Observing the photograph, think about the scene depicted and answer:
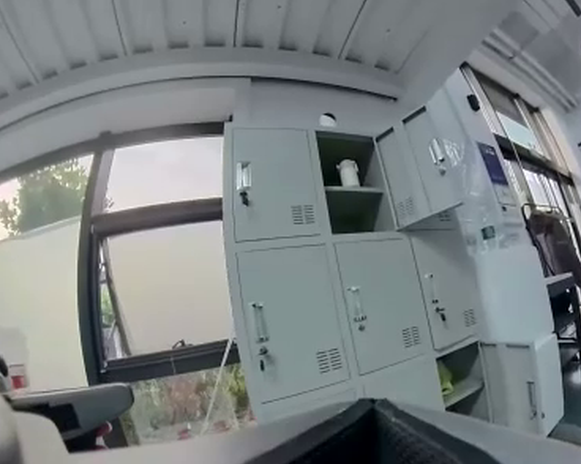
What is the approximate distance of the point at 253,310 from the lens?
0.65m

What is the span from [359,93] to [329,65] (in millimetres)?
304

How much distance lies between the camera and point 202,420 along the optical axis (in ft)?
3.83

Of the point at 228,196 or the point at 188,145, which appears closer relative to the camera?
the point at 228,196

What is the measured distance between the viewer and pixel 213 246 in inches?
61.01

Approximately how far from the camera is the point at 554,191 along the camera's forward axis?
234.3 cm

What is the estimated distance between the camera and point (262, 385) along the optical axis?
0.57 m

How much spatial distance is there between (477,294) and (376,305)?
1.578 ft

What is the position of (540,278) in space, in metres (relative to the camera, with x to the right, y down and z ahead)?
(1.234, 0.174, 0.757)

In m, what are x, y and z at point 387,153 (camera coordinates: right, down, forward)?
(0.362, -0.322, 0.894)

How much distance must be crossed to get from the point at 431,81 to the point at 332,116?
1.14 metres

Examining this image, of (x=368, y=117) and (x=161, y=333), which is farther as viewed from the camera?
(x=368, y=117)

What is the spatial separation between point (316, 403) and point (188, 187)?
1510 millimetres

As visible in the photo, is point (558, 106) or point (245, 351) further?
point (558, 106)

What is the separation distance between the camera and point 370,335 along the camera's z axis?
2.124 ft

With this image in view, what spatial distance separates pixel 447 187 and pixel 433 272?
0.31 metres

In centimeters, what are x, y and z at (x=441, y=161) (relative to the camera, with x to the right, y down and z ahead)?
(47.4, -25.7, 68.8)

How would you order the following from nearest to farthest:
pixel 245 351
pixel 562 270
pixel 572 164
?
pixel 245 351 < pixel 562 270 < pixel 572 164

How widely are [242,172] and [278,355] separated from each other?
0.57 m

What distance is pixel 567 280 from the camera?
2.998 ft

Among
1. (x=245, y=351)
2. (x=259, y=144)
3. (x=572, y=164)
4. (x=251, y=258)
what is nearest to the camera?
(x=245, y=351)

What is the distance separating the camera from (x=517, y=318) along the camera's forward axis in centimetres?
65.7

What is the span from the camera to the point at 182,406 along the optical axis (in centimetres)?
118.2
